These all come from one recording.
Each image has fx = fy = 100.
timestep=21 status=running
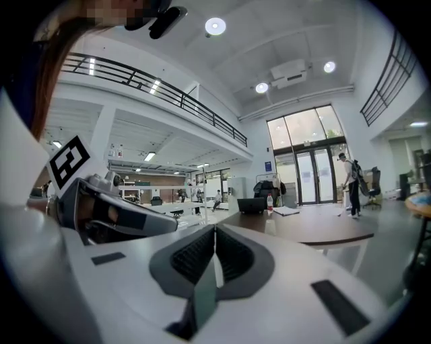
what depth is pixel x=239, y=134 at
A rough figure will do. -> 15 feet
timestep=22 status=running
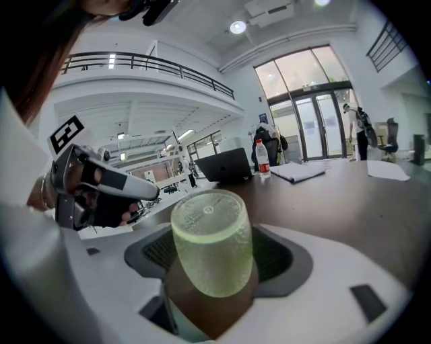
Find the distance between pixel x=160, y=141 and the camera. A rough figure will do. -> 6 feet
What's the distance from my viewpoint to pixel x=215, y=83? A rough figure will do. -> 10 feet
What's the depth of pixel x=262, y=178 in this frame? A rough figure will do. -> 2 feet
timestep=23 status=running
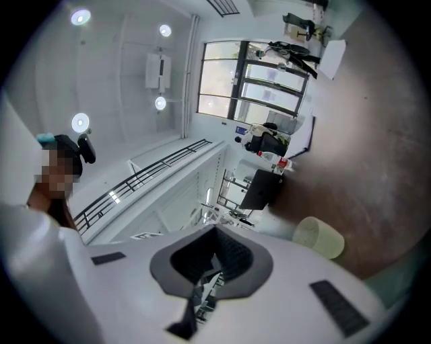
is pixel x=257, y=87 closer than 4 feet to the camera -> Nope
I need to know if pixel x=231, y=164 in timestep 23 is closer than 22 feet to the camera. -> Yep
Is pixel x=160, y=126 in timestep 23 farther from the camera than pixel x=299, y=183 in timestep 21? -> Yep
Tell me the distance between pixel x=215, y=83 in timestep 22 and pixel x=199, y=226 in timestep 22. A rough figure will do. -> 14 feet
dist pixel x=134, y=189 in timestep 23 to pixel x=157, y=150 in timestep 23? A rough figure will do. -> 8 feet
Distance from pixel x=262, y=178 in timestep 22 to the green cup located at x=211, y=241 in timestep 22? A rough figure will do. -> 2 feet
